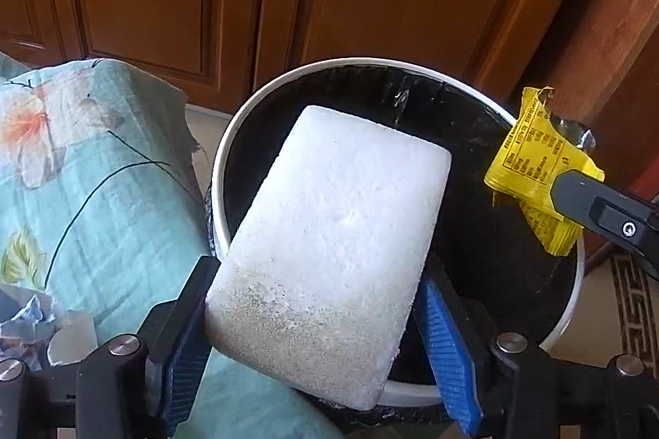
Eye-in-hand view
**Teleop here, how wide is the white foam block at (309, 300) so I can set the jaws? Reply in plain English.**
The width across the white foam block at (309, 300) works out to 4.8 cm.

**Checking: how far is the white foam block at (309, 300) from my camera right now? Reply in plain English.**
The white foam block at (309, 300) lies at roughly 9.7 cm from the camera.

